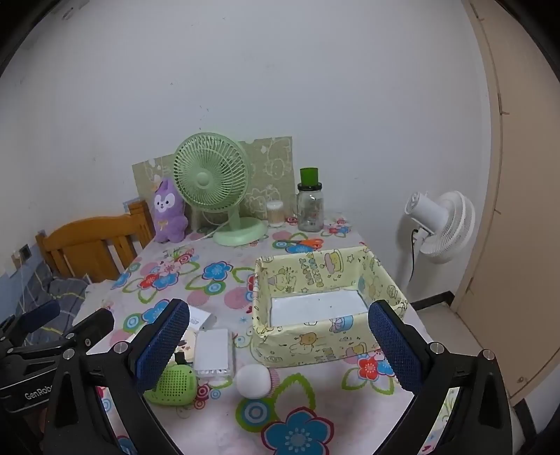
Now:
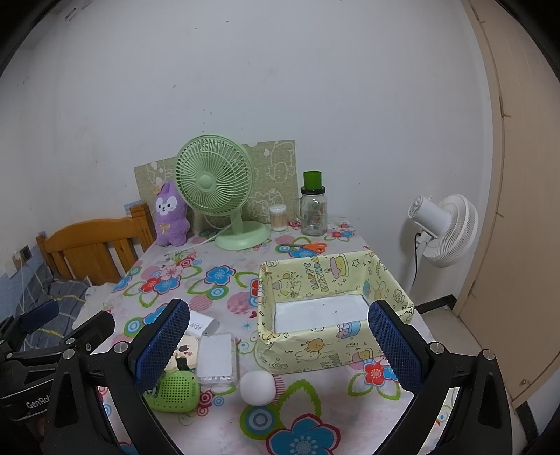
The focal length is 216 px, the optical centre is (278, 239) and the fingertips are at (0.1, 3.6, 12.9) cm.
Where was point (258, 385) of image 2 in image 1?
[254, 378]
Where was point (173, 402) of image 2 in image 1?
[171, 396]
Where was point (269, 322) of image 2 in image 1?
[264, 316]
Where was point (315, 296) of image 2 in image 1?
[310, 292]
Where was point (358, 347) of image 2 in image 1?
[351, 341]
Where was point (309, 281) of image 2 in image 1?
[304, 276]
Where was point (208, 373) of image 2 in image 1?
[205, 367]
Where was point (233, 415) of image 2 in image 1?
[229, 408]
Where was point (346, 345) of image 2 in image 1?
[339, 339]
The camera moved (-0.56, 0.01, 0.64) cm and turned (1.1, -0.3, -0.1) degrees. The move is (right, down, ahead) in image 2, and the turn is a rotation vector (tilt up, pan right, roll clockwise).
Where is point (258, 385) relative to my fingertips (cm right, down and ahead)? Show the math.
In image 1: (254, 378)
Lens distortion: too large to triangulate
Depth ≈ 23.3 cm
Right of the camera ≈ -2.6 cm
Down from the camera ≈ 18.8 cm
Offset = (right, down, depth) − fingertips = (-2.6, 18.8, 23.3) − (0.1, 3.6, 12.9) = (-2.7, 15.2, 10.4) cm
If I closed now, would that point be between the fingertips? no
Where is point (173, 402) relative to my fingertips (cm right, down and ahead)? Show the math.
In image 1: (171, 396)
Lens distortion: too large to triangulate
Depth ≈ 20.6 cm
Right of the camera ≈ -14.4 cm
Down from the camera ≈ 22.3 cm
Offset = (right, down, depth) − fingertips = (-14.4, 22.3, 20.6) − (0.1, 3.6, 12.9) = (-14.5, 18.7, 7.7) cm
If I closed now, would that point be between the fingertips? no
